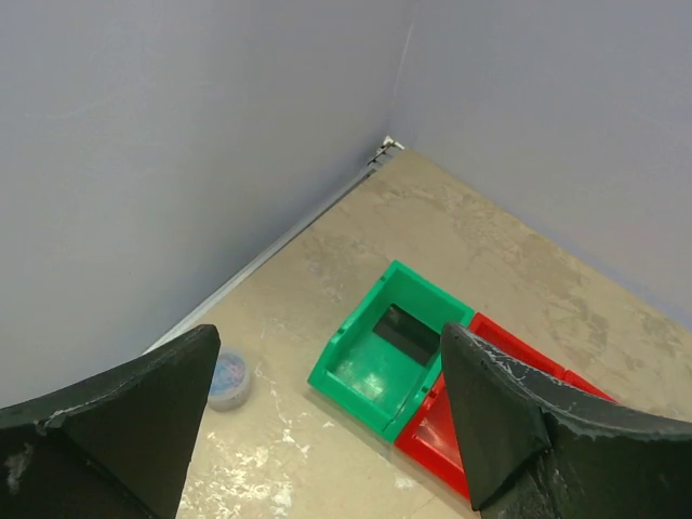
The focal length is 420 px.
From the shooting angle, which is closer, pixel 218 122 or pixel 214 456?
pixel 218 122

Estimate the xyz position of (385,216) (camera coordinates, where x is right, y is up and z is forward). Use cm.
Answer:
(5.5, 7.5, 68.1)

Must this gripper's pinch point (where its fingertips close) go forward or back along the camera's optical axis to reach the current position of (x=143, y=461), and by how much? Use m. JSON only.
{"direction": "back", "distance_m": 0.055}

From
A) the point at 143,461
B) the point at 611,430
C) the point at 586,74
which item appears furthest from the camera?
the point at 586,74

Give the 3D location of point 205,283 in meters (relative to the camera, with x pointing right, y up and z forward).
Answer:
(-0.197, -0.028, 0.570)

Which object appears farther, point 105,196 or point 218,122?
point 218,122

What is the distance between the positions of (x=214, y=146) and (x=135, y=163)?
8.8 centimetres

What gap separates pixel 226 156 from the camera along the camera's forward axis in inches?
17.89

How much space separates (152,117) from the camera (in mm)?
349

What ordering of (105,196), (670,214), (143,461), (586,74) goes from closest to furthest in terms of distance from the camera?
(143,461) → (105,196) → (586,74) → (670,214)

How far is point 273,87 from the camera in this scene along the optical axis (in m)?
0.449

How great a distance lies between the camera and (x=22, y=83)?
258mm

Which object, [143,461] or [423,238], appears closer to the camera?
[143,461]

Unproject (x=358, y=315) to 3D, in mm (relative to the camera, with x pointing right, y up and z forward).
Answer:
(8, -61, 493)

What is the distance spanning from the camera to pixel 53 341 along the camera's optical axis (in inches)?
16.03

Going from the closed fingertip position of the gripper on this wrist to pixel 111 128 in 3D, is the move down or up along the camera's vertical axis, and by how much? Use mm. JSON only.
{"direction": "up", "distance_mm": 130}

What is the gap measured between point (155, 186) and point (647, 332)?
2.262ft

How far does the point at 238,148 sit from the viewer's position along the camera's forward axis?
463 mm

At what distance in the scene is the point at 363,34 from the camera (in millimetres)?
531

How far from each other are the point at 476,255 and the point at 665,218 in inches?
10.01

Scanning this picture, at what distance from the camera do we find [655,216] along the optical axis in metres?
0.572

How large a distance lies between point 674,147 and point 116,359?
72.6cm

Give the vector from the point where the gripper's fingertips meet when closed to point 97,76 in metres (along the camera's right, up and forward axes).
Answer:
(-0.170, 0.156, 0.143)

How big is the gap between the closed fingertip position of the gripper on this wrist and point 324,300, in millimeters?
442

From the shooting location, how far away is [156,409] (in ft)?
0.324

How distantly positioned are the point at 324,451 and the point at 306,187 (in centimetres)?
37.2

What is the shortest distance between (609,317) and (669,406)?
5.36 inches
